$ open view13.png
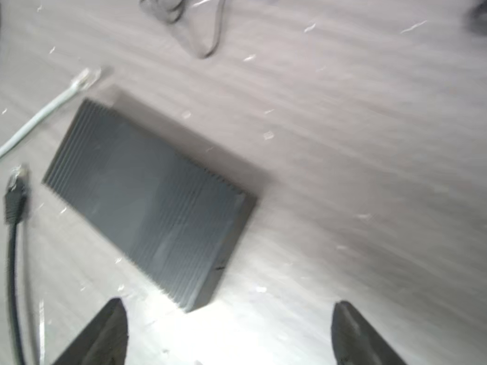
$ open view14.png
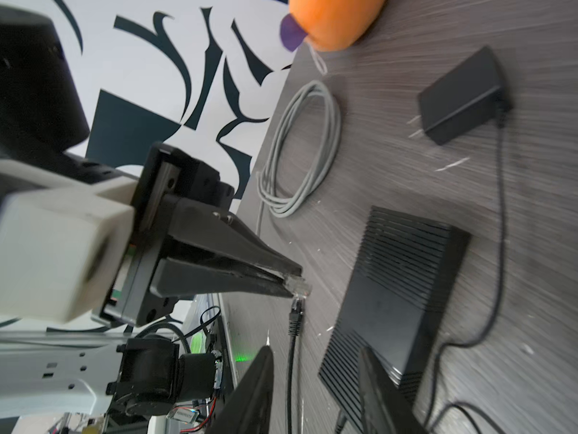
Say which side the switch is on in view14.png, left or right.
right
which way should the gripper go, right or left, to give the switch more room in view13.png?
right
